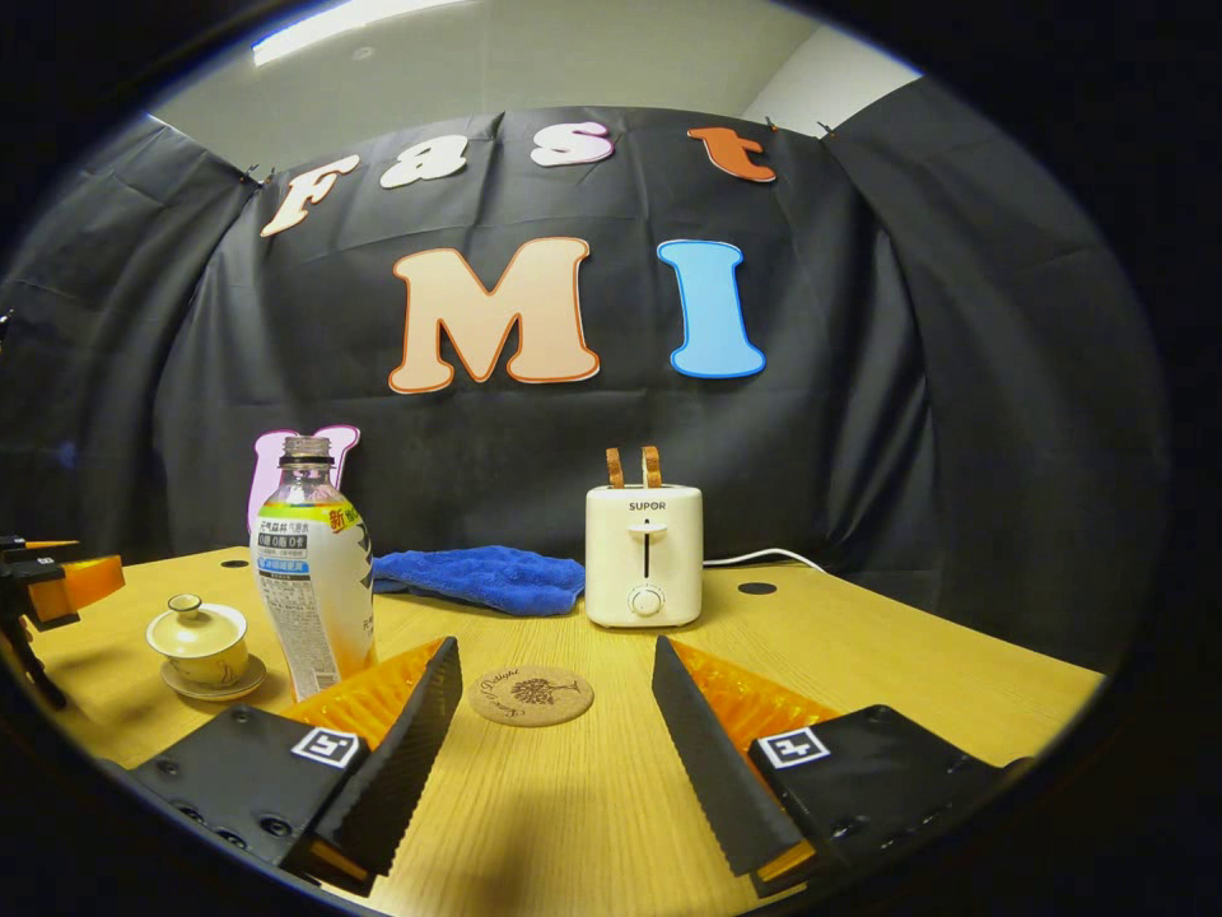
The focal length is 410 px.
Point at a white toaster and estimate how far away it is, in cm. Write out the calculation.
Position in the image: (642, 594)
Opposite edges: (586, 555), (702, 555)
Span in the image = 702 − 586 = 116 px
Actual span ≈ 13.2 cm
Depth = focal length × actual span / span in the image = 410 × 13.2 / 116 = 46.7 cm
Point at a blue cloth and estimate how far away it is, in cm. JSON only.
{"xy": [528, 583], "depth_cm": 53.5}
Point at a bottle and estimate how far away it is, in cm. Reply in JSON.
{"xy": [313, 545], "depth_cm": 17.2}
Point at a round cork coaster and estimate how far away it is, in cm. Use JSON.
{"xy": [522, 696], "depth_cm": 29.2}
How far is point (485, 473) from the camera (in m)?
0.759
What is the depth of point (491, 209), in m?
0.705
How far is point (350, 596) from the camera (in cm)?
18.7
